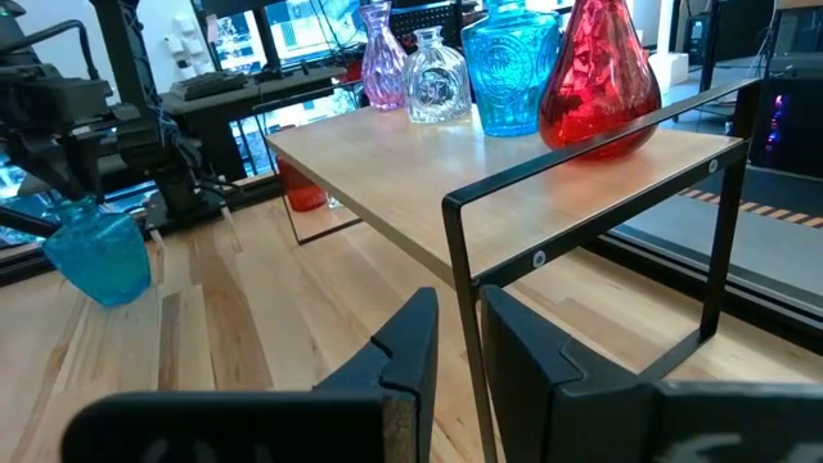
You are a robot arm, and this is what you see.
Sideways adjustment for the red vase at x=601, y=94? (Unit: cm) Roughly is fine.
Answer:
Right 9 centimeters.
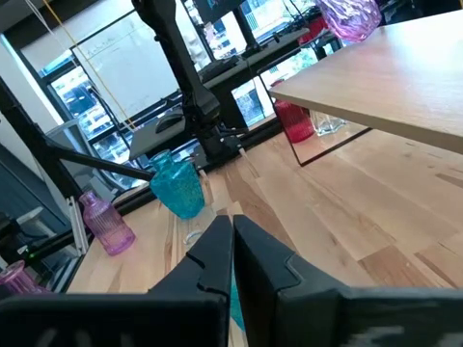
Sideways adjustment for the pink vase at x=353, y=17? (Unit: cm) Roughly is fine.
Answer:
Right 19 centimeters.
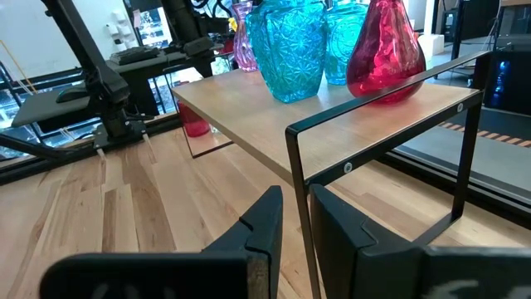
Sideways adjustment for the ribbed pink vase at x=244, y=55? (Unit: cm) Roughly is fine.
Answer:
Left 6 centimeters.
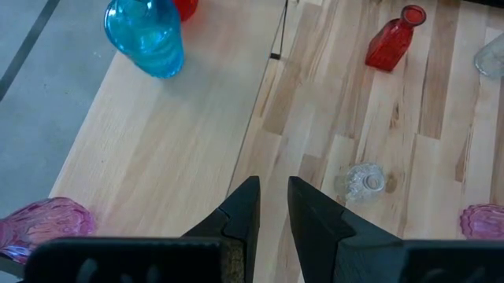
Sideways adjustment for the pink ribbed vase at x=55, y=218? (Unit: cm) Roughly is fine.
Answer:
Left 19 centimeters.
